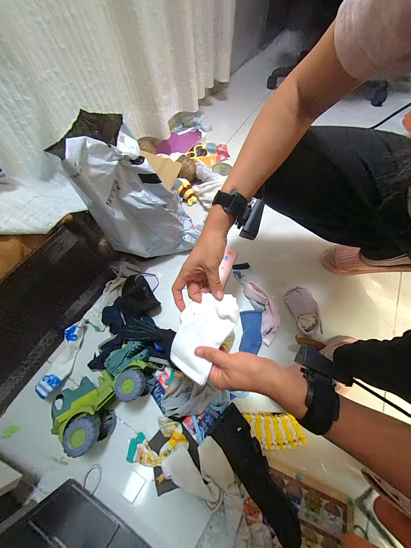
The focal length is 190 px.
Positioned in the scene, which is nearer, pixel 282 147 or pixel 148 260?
pixel 282 147

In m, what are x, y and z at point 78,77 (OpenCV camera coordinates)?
(-0.337, -0.521, 0.494)

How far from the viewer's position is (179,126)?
0.992 metres

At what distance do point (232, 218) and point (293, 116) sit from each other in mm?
173

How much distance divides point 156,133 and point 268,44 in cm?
147.2

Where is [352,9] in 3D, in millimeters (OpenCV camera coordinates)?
(145, -261, 184)

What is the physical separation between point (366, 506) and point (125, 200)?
32.00 inches

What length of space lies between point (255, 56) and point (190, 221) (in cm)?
170.0

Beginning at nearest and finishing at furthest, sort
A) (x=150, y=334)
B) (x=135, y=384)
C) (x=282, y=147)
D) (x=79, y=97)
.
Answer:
1. (x=282, y=147)
2. (x=135, y=384)
3. (x=150, y=334)
4. (x=79, y=97)

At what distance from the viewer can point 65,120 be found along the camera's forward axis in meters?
0.505

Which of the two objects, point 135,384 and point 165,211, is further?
point 165,211

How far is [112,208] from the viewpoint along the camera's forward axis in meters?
0.423

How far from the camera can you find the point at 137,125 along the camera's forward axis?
2.620 ft

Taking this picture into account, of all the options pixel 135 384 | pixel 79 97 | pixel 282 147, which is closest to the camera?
pixel 282 147

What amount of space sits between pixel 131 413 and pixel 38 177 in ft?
2.077

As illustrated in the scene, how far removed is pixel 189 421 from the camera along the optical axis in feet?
1.428

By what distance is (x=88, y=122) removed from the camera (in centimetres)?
42.5

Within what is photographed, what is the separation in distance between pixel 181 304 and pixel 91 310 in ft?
1.237

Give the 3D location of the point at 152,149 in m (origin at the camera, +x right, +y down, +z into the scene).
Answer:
(-0.231, -0.548, 0.821)

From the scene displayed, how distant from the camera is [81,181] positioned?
307mm

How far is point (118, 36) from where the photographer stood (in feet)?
1.833

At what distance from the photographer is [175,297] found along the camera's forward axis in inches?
13.28
